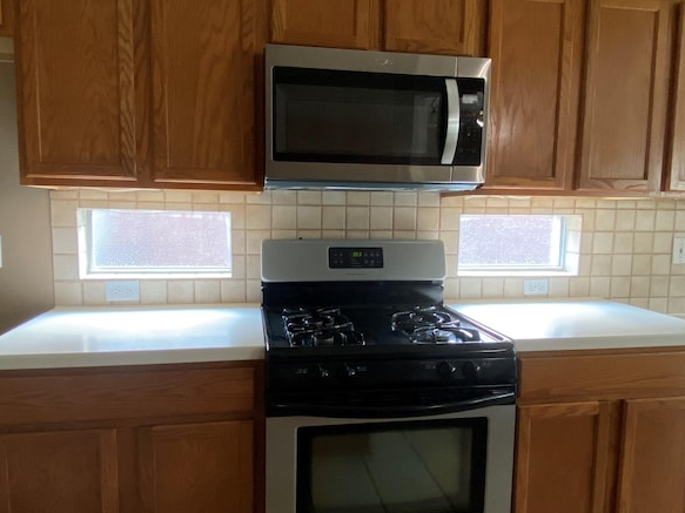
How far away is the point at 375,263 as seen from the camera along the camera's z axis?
1.84 meters

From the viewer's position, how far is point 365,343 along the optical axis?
139 centimetres

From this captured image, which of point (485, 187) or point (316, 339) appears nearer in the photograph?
point (316, 339)

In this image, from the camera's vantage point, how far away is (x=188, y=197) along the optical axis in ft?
5.94

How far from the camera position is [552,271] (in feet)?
7.06

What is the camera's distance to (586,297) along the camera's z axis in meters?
2.13

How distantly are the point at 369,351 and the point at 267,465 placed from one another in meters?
0.44

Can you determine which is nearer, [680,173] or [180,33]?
[180,33]

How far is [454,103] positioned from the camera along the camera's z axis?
1.49 m

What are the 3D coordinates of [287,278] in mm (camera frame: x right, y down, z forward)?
(-213, 86, 1779)

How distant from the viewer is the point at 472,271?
208 centimetres

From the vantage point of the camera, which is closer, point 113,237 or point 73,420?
point 73,420

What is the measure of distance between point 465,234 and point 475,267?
0.16 meters

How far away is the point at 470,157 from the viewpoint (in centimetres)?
155

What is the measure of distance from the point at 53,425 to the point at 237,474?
0.52 metres

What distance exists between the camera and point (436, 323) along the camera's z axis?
162 cm

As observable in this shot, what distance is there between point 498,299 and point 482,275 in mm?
130

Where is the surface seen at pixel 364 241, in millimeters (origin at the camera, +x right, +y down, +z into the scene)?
(89, -61, 1848)

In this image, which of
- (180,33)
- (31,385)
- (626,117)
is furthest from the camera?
(626,117)

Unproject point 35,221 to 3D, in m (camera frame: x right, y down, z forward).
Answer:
(-1.15, -0.13, 1.71)

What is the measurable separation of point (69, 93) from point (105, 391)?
2.99 feet

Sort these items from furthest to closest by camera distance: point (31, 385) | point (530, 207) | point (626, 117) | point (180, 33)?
point (530, 207), point (626, 117), point (180, 33), point (31, 385)

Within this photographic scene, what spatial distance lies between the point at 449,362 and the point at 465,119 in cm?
78
